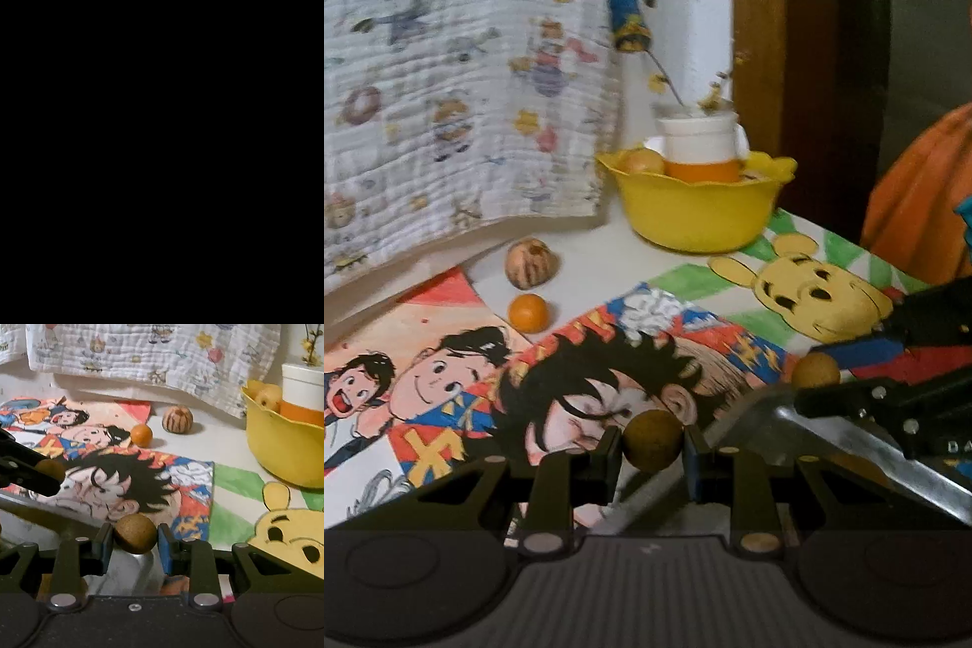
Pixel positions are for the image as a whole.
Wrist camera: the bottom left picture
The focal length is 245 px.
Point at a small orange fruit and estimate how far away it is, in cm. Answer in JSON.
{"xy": [142, 435], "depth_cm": 35.4}
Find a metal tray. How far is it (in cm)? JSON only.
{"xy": [139, 566], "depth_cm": 18.5}
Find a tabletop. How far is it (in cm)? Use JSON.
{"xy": [224, 445], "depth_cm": 37.5}
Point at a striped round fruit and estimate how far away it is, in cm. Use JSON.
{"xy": [177, 419], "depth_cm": 38.9}
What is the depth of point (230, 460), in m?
0.34
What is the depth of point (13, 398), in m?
0.56
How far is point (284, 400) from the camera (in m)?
0.27
